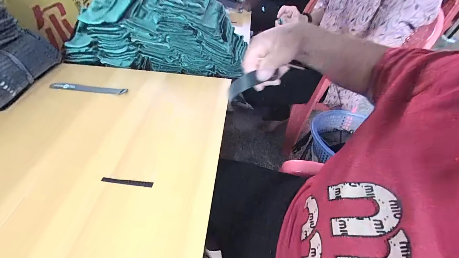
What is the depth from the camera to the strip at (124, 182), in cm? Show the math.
Opposite edges: (101, 179), (152, 185)
Real size across the line of sight ≈ 8.9 cm
Size in pixels = √((152 − 101)² + (185 − 179)²) = 51 px
Focal length ≈ 200 px
Depth = focal length × real size ÷ size in pixels = 200 × 8.9 ÷ 51 = 34.9 cm
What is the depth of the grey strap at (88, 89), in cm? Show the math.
Opposite edges: (50, 85), (127, 92)
Real size across the line of sight ≈ 19.3 cm
Size in pixels = √((127 − 50)² + (92 − 85)²) = 77 px
Depth = focal length × real size ÷ size in pixels = 200 × 19.3 ÷ 77 = 50.1 cm
